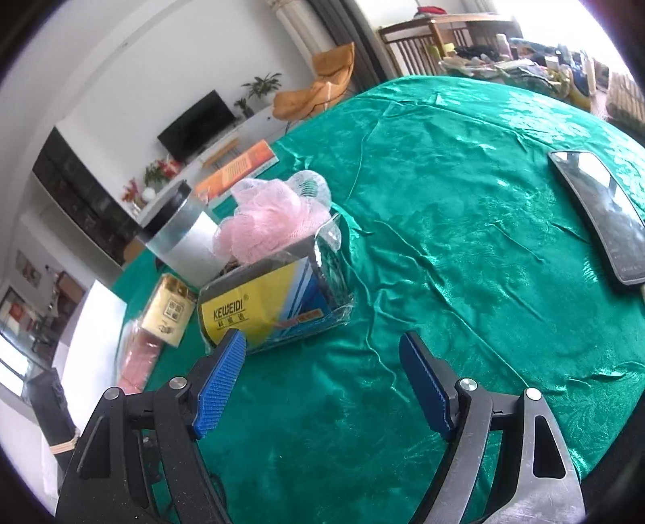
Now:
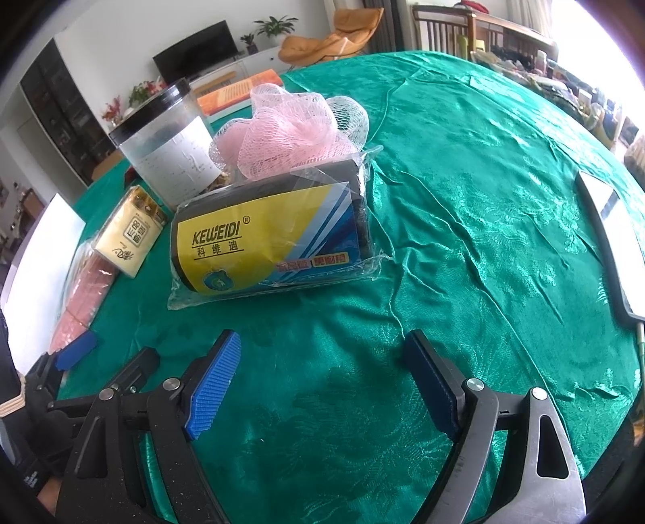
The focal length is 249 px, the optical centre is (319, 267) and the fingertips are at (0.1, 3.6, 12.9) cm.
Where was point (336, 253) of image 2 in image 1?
[312, 310]
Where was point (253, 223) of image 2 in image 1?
[251, 299]
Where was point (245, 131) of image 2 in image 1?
[231, 229]
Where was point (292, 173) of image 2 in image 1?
[269, 258]
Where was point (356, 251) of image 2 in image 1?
[326, 306]
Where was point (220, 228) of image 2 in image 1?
[230, 305]
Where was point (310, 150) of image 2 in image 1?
[286, 230]
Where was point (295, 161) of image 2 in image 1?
[276, 241]
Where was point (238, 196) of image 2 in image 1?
[237, 280]
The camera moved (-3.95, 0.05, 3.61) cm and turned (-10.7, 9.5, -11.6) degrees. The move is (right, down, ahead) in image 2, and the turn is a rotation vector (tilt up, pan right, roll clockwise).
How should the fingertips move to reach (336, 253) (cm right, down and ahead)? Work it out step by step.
In image 1: (312, 310)
Lens distortion: small
Without the rotation = (312, 310) rotated by (10.7, -9.5, 11.6) degrees = (267, 257)
Disparity in x = 267 - 336 = -69 px
Pixels from centre = 267 - 319 = -52 px
Depth = (focal length · move right - pixels from centre · move ahead) / disparity = (249 · (-3.95) - (-52) · 3.61) / (-69) = (-983.55 - (-187.72)) / (-69) = -795.83 / (-69) = 11.5 cm
Right of the camera = (x - centre x) · depth / focal length = (336 - 319) · 11.5 / 249 = 0.8 cm
Down from the camera = (y - centre y) · depth / focal length = (253 - 267) · 11.5 / 249 = -0.6 cm
From the fingertips = (right, down, depth) - fingertips = (0.8, -0.6, 11.5) - (0.1, 3.6, 12.9) = (0.7, -4.2, -1.4) cm
Between the fingers? no
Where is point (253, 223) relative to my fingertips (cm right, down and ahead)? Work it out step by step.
In image 1: (251, 299)
Lens distortion: small
Without the rotation = (251, 299) rotated by (10.7, -9.5, 11.6) degrees = (204, 233)
Disparity in x = 204 - 253 = -49 px
Pixels from centre = 204 - 319 = -115 px
Depth = (focal length · move right - pixels from centre · move ahead) / disparity = (249 · (-3.95) - (-115) · 3.61) / (-49) = (-983.55 - (-415.15)) / (-49) = -568.4 / (-49) = 11.6 cm
Right of the camera = (x - centre x) · depth / focal length = (253 - 319) · 11.6 / 249 = -3.1 cm
Down from the camera = (y - centre y) · depth / focal length = (223 - 267) · 11.6 / 249 = -2.0 cm
From the fingertips = (right, down, depth) - fingertips = (-3.1, -2.0, 11.6) - (0.1, 3.6, 12.9) = (-3.2, -5.6, -1.3) cm
Between the fingers? no
